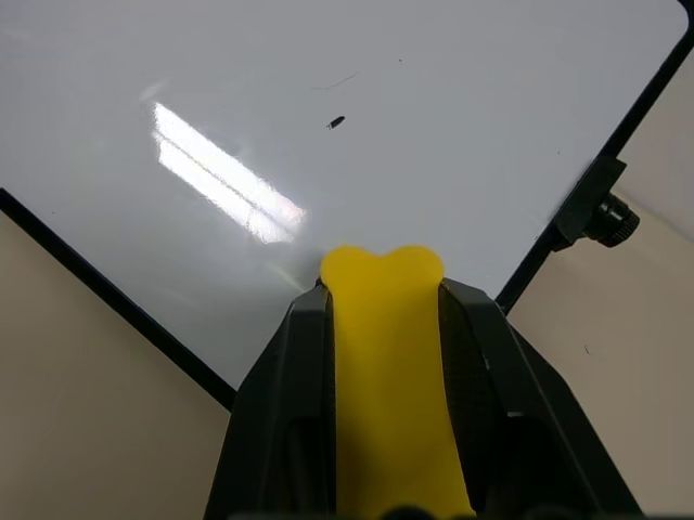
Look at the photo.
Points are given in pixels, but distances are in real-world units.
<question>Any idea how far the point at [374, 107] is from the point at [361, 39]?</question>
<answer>~2.5cm</answer>
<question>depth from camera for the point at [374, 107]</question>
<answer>Depth: 13.3cm.</answer>
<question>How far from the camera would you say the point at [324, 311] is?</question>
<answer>8.1cm from the camera.</answer>
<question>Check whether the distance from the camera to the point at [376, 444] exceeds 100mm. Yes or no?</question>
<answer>no</answer>
